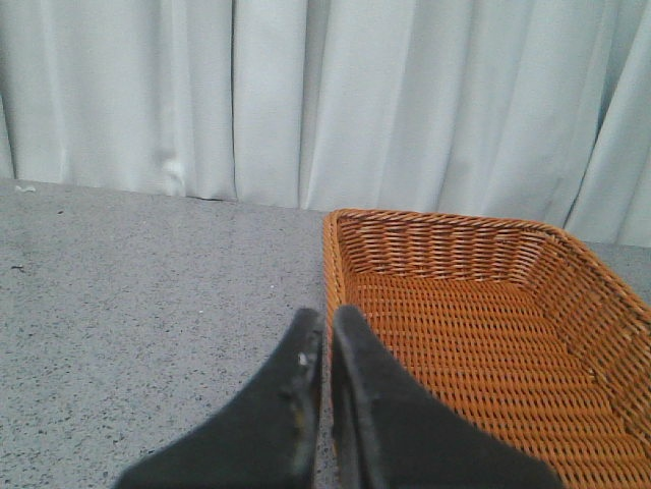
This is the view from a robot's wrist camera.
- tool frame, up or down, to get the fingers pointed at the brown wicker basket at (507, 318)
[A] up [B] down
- B
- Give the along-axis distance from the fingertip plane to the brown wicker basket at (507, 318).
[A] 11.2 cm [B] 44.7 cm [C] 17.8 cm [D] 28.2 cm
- D
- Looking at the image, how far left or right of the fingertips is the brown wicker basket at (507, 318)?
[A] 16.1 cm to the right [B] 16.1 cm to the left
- A
